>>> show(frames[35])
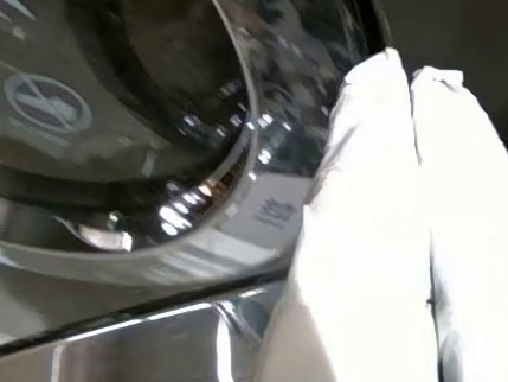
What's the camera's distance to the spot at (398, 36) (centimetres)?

35.9 centimeters

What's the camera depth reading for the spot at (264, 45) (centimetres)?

38.3 centimeters

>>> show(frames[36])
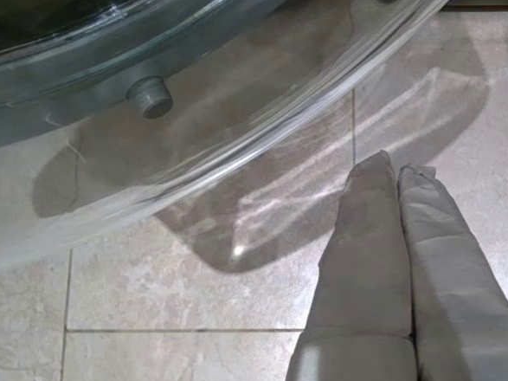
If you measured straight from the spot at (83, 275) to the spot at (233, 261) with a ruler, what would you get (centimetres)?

17.5 centimeters

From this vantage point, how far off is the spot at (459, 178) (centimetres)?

62.7 centimeters

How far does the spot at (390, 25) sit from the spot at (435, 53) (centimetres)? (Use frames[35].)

2.7 centimeters

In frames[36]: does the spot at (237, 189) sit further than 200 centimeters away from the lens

nope

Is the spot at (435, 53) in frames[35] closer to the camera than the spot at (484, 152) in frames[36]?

yep

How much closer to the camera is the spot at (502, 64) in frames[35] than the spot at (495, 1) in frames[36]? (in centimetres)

27.9 centimeters

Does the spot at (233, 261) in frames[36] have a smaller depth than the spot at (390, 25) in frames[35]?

nope

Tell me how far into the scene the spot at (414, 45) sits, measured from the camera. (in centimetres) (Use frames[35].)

36.1 centimeters

